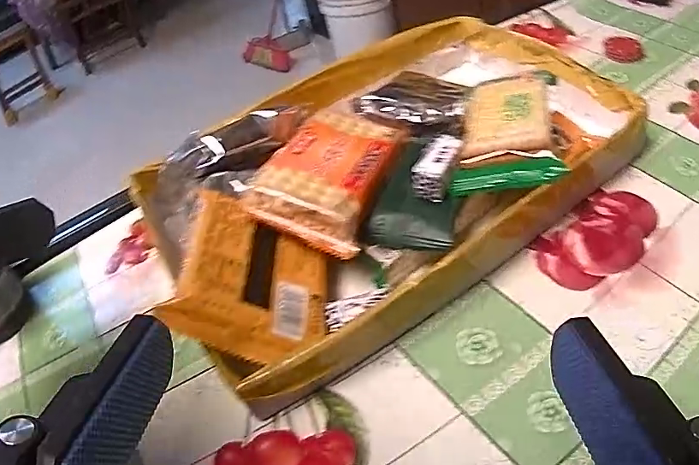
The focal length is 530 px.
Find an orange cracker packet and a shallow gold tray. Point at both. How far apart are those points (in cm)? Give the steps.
Orange cracker packet: pixel (318, 187), depth ≈ 26.3 cm
Shallow gold tray: pixel (270, 388), depth ≈ 20.7 cm
Gap in the image plane ≈ 8.5 cm
Depth gap = 26.3 - 20.7 = 5.6 cm
Total distance = √(gap in the image plane² + depth gap²) = √(8.5² + 5.6²) = 10.2 cm
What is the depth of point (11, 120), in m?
2.486
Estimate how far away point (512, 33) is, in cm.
38.1
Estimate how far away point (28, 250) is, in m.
0.145
